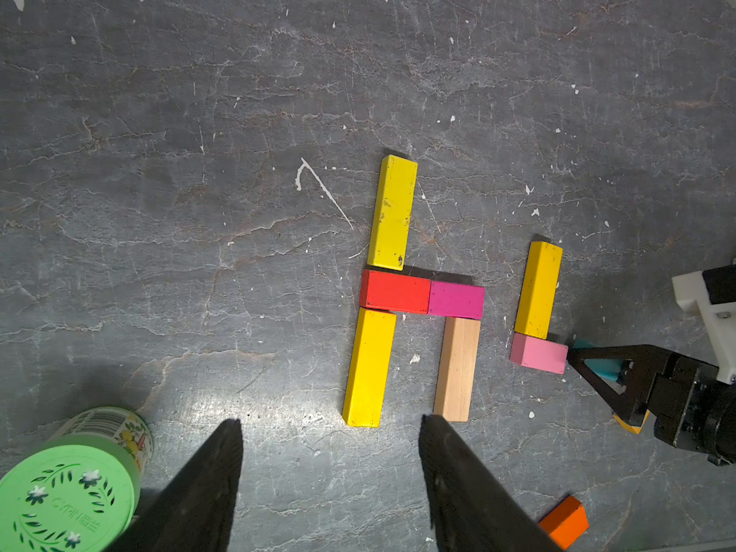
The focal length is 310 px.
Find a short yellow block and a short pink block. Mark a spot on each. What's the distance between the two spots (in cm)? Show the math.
Short yellow block: pixel (546, 255), depth: about 31.3 cm
Short pink block: pixel (537, 353), depth: about 30.9 cm
Difference across the image: about 9.2 cm
Depth difference = 31.3 - 30.9 = 0.4 cm
Distance = sqrt(difference across the image^2 + depth difference^2) = sqrt(9.2^2 + 0.4^2) = 9.2 cm
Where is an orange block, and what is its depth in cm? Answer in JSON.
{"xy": [564, 524], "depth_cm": 32.3}
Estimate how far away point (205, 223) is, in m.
0.230
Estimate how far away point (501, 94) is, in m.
0.312
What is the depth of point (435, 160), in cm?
28.9
